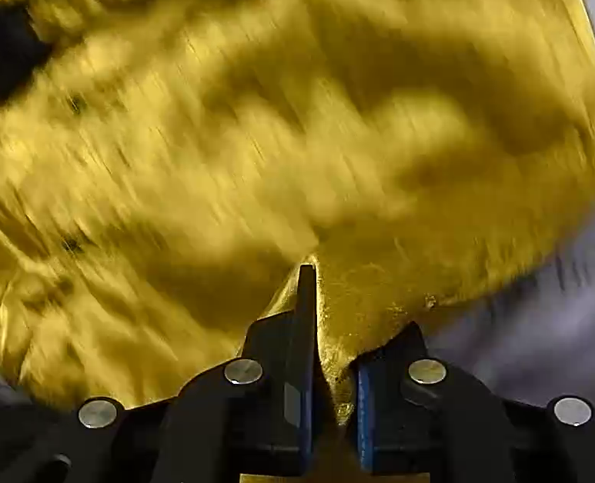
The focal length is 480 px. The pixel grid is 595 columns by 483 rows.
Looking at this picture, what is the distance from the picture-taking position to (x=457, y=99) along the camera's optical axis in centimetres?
13.6

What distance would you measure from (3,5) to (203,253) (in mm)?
207

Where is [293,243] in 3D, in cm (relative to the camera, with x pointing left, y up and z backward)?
(0.1, -0.1, -17.4)

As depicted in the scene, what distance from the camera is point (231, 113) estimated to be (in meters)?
0.184

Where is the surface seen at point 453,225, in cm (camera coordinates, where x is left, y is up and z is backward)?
(-4.4, 0.4, -12.8)

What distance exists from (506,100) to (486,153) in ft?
0.057

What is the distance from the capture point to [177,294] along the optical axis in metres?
0.211

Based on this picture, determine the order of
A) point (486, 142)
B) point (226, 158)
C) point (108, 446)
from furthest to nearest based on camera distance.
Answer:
1. point (226, 158)
2. point (486, 142)
3. point (108, 446)

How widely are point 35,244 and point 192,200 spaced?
0.484 ft

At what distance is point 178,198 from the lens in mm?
201

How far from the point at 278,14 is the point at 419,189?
8.5cm

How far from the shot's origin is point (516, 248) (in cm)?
12.4

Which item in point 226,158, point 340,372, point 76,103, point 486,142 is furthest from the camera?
point 76,103

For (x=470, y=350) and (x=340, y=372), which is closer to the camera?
(x=340, y=372)

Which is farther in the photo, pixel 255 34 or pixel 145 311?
pixel 145 311

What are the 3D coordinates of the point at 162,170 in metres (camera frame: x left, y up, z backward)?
(0.061, 0.031, -0.206)

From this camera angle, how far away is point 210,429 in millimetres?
71

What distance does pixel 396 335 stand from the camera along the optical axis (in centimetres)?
9.5

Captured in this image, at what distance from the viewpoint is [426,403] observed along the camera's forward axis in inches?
3.04

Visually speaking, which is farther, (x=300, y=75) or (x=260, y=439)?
(x=300, y=75)

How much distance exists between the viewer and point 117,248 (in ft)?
0.754

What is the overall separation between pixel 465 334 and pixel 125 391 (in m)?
0.168

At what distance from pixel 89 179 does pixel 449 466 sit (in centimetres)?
23.0
